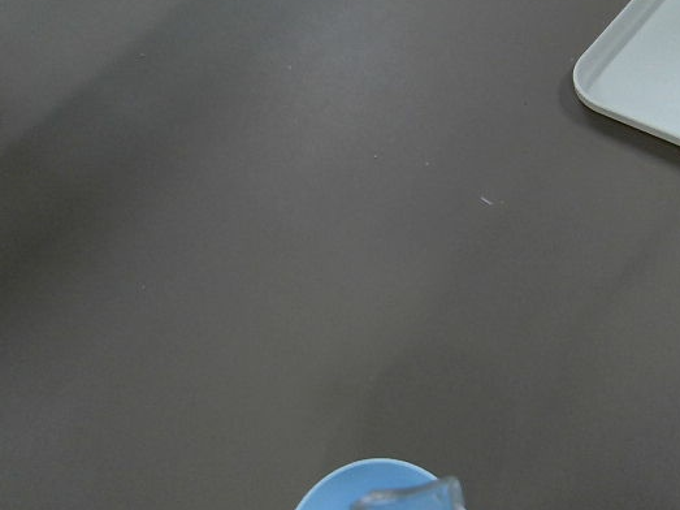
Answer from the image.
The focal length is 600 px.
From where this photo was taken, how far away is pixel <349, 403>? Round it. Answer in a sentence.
Looking through the camera, pixel <349, 403> is about 34cm away.

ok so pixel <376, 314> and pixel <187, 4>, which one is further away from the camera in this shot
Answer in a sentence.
Of pixel <376, 314> and pixel <187, 4>, the one with the larger depth is pixel <187, 4>.

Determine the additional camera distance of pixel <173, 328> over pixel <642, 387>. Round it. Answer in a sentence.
In this image, pixel <173, 328> is behind pixel <642, 387> by roughly 9cm.

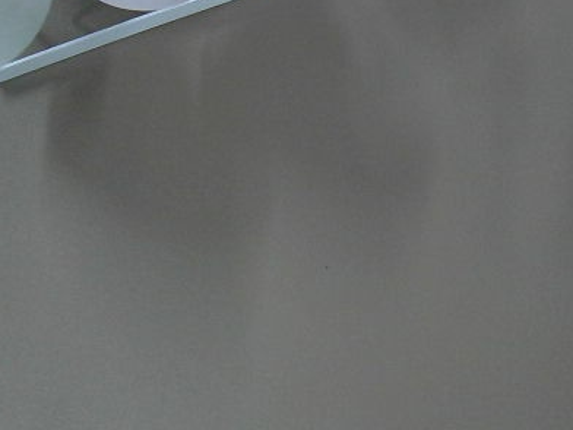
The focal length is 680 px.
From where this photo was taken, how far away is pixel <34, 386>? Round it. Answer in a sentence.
Looking through the camera, pixel <34, 386> is about 34cm away.

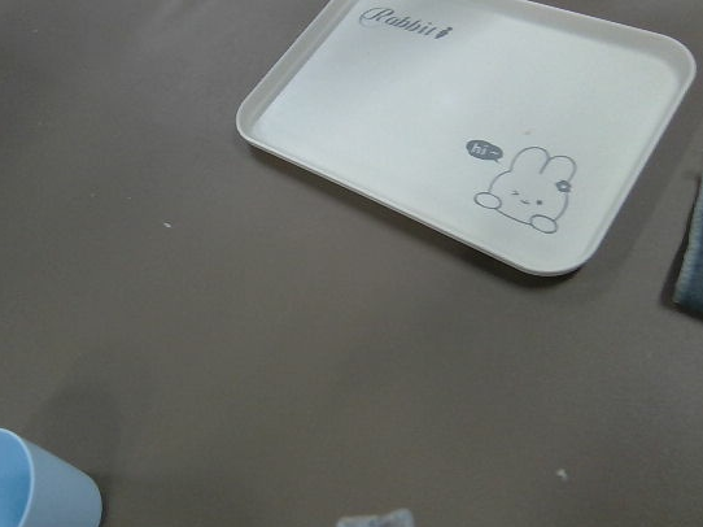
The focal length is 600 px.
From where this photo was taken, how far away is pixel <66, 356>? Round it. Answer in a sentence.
Looking through the camera, pixel <66, 356> is about 44cm away.

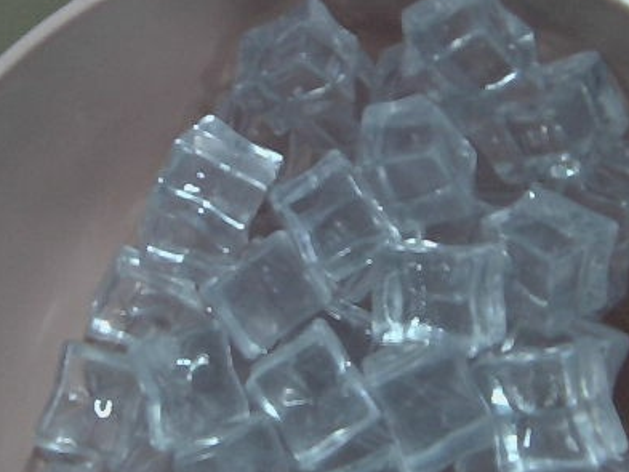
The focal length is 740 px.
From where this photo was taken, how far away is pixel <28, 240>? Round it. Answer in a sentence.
Looking through the camera, pixel <28, 240> is about 18cm away.

